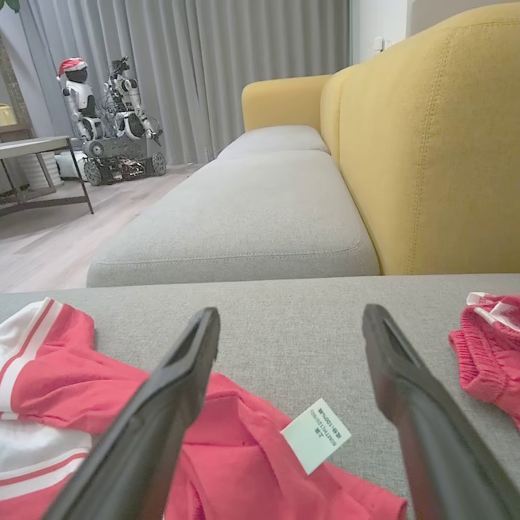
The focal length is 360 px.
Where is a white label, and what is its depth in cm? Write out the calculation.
Position in the image: (315, 434)
Edges: (294, 452), (337, 417)
Size in pixels = sqrt((337 - 294)^2 + (452 - 417)^2) = 55 px
Real size ≈ 3.0 cm
Distance from the camera = focal length * real size / size in pixels = 360 * 3.0 / 55 = 19.6 cm
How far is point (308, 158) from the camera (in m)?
1.336
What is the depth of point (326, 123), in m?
1.934
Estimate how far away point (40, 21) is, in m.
3.162
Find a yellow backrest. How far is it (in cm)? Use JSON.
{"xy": [485, 107], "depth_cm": 45.3}
